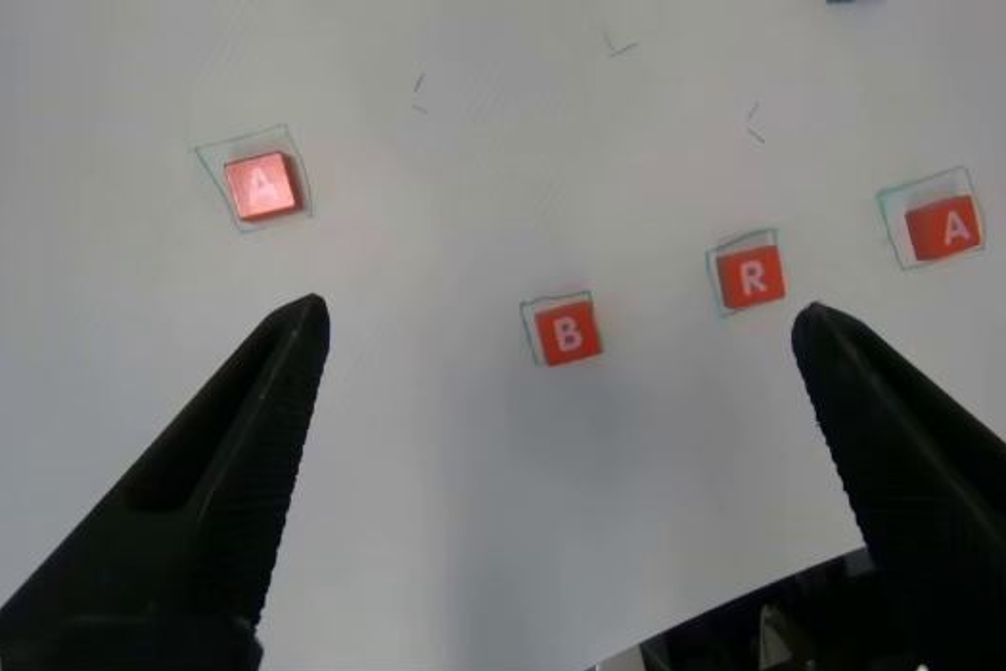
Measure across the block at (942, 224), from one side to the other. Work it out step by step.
Real span ≈ 3.2 cm
Edge pixels: (935, 201), (952, 254)
Span in pixels = sqrt((952 - 935)^2 + (254 - 201)^2) = 56 px
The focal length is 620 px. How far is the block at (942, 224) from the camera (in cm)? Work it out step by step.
Distance from the camera = focal length * real span / span in pixels = 620 * 3.2 / 56 = 35.4 cm
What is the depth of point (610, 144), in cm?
33.9
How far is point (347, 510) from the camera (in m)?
0.351
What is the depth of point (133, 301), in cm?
32.9
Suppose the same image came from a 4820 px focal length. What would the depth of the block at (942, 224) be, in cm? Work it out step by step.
Distance from the camera = focal length * real span / span in pixels = 4820 * 3.2 / 56 = 275.4 cm
